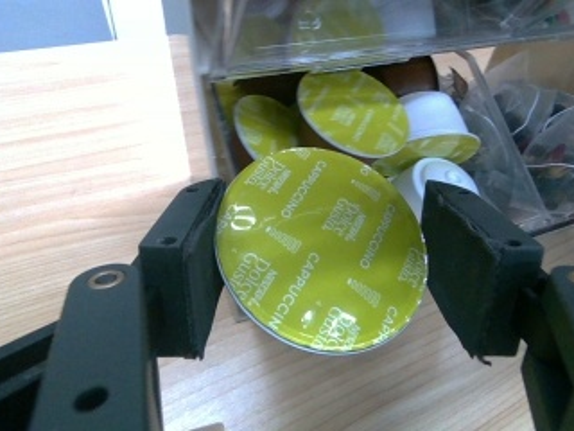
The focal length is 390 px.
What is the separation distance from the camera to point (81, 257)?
23.4cm

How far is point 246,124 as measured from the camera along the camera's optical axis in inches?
6.58

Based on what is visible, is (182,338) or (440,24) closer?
(182,338)

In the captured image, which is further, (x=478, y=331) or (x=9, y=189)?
(x=9, y=189)

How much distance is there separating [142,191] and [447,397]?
0.226 meters

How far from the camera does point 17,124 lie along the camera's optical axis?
0.321 m

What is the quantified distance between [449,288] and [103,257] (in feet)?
0.679

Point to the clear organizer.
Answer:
(420, 40)

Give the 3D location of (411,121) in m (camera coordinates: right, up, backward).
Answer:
(0.057, 0.043, -0.175)

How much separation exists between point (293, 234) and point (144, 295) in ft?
0.116

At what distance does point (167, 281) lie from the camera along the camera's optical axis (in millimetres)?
75

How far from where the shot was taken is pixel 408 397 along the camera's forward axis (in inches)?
7.31

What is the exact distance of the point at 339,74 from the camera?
0.175 metres

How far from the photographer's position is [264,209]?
3.63 inches

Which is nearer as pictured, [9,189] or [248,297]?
[248,297]

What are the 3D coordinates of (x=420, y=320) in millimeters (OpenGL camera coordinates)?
(75, -58, -214)

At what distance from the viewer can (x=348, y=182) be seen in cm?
9.7

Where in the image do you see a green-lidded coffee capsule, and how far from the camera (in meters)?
(320, 248), 0.089 meters

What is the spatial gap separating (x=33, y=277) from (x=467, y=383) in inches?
9.53
